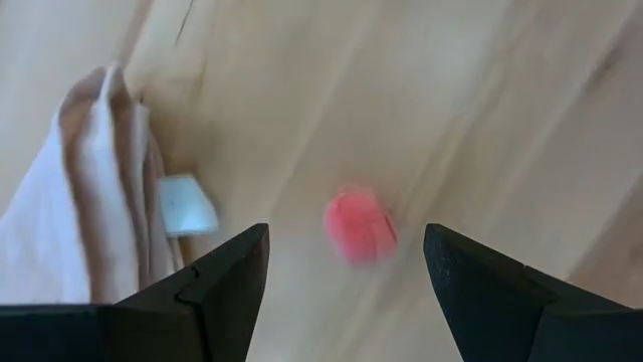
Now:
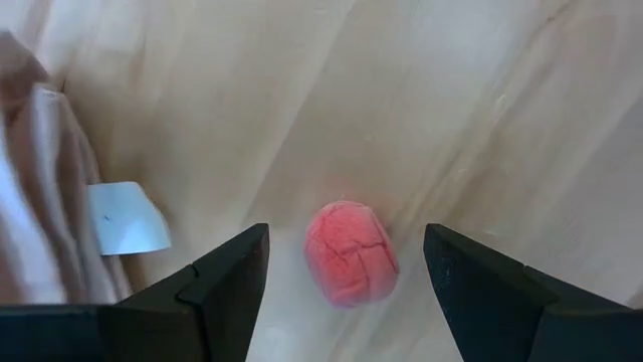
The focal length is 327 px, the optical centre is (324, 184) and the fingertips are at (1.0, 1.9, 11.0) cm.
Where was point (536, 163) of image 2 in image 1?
[497, 160]
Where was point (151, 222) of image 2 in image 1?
[203, 207]
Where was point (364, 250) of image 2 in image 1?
[371, 225]
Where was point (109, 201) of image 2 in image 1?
[172, 190]
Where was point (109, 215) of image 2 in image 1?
[173, 201]
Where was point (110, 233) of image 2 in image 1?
[173, 216]
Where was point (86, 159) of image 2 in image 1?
[156, 158]
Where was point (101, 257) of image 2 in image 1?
[166, 237]
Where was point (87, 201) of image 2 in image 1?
[157, 193]
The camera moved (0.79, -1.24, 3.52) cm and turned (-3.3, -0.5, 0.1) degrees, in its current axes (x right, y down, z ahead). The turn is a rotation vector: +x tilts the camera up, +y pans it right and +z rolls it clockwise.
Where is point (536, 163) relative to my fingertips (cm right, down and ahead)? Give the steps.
Same point in image 1: (497, 160)
Lens distortion: small
With the camera's turn undone = (497, 160) rotated by (3.3, 0.5, -0.1) degrees = (502, 140)
Shift in x = 502 - 536 = -34 px
Pixels from centre = 502 - 324 = 178 px
Depth = (focal length * move right - pixels from centre * move ahead) / shift = (327 * 0.79 - 178 * 3.52) / (-34) = (258.33 - 626.56) / (-34) = -368.23 / (-34) = 10.8 cm
Right of the camera = (x - centre x) * depth / focal length = (536 - 324) * 10.8 / 327 = 7.0 cm
Down from the camera = (y - centre y) * depth / focal length = (163 - 184) * 10.8 / 327 = -0.7 cm
From the fingertips = (right, down, depth) - fingertips = (7.0, -0.7, 10.8) - (1.0, 1.9, 11.0) = (6.0, -2.6, -0.2) cm
Would closing now pinch that exact spot? no
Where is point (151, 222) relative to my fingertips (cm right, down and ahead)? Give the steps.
Same point in image 1: (203, 207)
Lens distortion: small
With the camera's turn undone = (203, 207) rotated by (3.3, 0.5, -0.1) degrees = (207, 188)
Shift in x = 207 - 151 = 56 px
Pixels from centre = 207 - 324 = -117 px
Depth = (focal length * move right - pixels from centre * move ahead) / shift = (327 * 0.79 - (-117) * 3.52) / 56 = (258.33 - (-411.84)) / 56 = 670.17 / 56 = 12.0 cm
Right of the camera = (x - centre x) * depth / focal length = (151 - 324) * 12.0 / 327 = -6.3 cm
Down from the camera = (y - centre y) * depth / focal length = (222 - 184) * 12.0 / 327 = 1.4 cm
From the fingertips = (right, down, depth) - fingertips = (-6.3, 1.4, 12.0) - (1.0, 1.9, 11.0) = (-7.3, -0.5, 1.0) cm
Would closing now pinch that exact spot? no
